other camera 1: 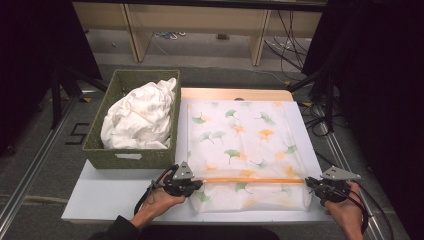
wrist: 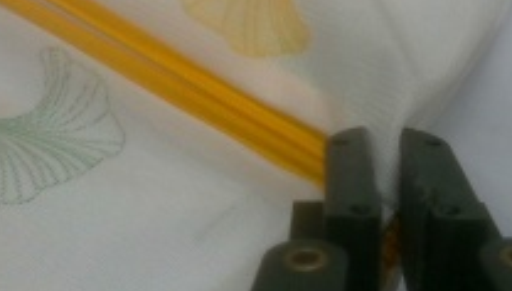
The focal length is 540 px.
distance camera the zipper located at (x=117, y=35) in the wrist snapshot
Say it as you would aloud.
Fifteen centimetres.
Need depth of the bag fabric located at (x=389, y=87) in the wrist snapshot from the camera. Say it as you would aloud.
Twelve centimetres.
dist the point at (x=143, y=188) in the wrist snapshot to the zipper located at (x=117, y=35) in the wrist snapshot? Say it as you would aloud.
Five centimetres.
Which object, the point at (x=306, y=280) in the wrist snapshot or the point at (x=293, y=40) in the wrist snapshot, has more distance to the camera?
The point at (x=293, y=40) in the wrist snapshot.
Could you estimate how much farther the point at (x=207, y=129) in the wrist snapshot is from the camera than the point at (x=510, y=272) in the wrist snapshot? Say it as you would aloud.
Seven centimetres.
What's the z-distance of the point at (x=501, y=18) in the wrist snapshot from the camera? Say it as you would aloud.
Sixteen centimetres.
